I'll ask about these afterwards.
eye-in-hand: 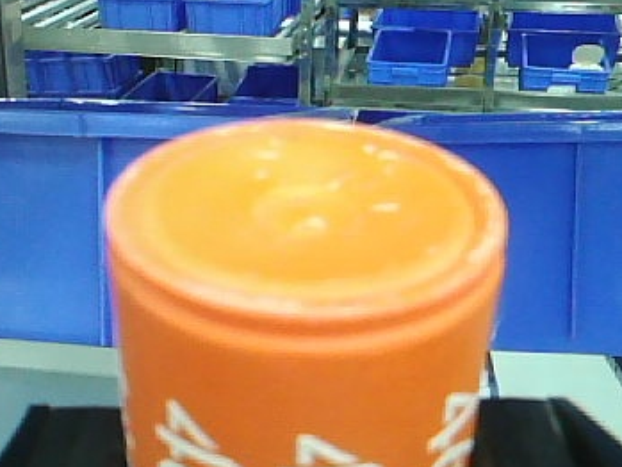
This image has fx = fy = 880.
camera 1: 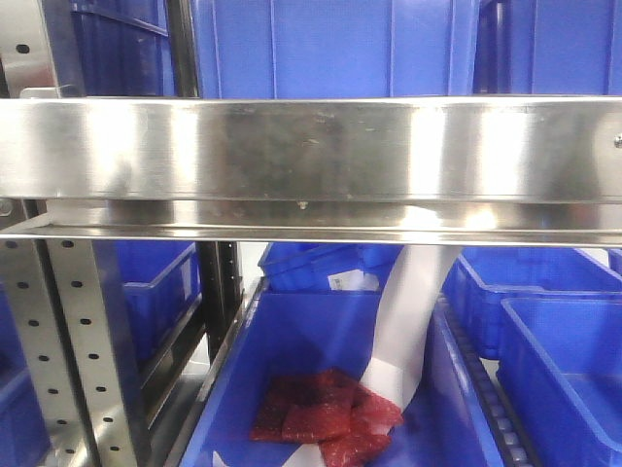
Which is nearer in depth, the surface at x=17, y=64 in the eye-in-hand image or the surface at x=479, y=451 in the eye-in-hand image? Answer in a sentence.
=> Depth-wise, of the surface at x=17, y=64 in the eye-in-hand image and the surface at x=479, y=451 in the eye-in-hand image, the nearer is the surface at x=479, y=451 in the eye-in-hand image.
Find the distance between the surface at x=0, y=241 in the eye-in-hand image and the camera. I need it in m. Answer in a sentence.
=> The surface at x=0, y=241 in the eye-in-hand image appears at a camera distance of 0.569 metres.
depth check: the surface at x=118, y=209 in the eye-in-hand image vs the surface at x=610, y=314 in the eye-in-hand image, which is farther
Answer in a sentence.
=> In terms of distance to the camera, between the surface at x=118, y=209 in the eye-in-hand image and the surface at x=610, y=314 in the eye-in-hand image the larger belongs to the surface at x=610, y=314 in the eye-in-hand image.
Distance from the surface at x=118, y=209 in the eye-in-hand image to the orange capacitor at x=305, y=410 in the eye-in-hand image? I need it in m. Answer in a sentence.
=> The distance separating the orange capacitor at x=305, y=410 in the eye-in-hand image and the surface at x=118, y=209 in the eye-in-hand image is roughly 0.029 metres.
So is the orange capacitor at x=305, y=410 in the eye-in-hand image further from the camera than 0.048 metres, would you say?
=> yes
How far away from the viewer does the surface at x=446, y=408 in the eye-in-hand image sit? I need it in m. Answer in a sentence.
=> The surface at x=446, y=408 in the eye-in-hand image sits 0.090 metres from the camera.
